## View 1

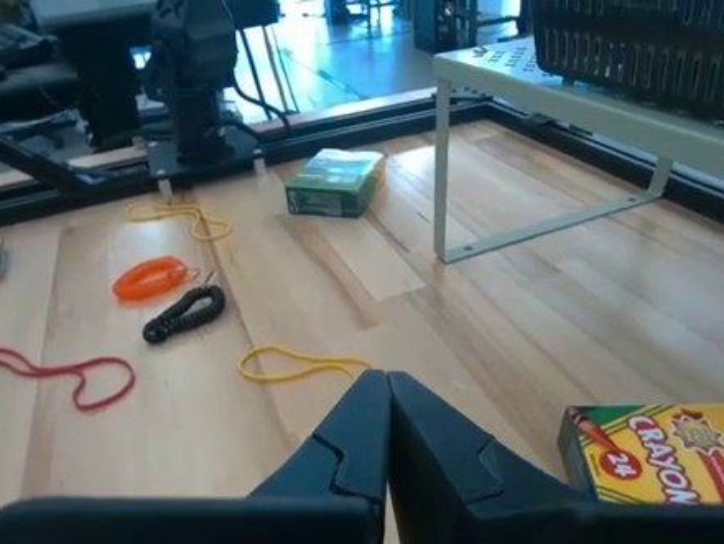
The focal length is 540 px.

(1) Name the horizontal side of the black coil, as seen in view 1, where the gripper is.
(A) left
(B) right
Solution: (B)
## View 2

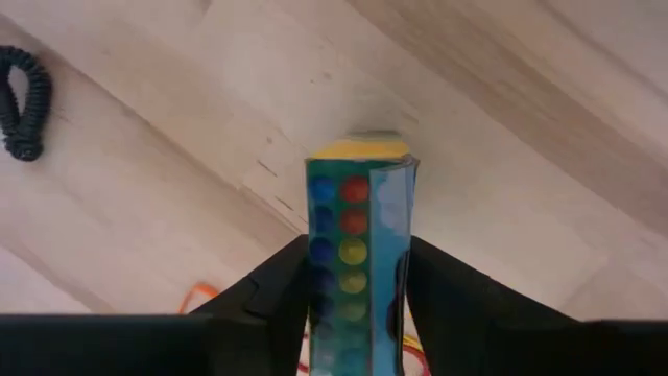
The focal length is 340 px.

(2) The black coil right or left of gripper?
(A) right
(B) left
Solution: (B)
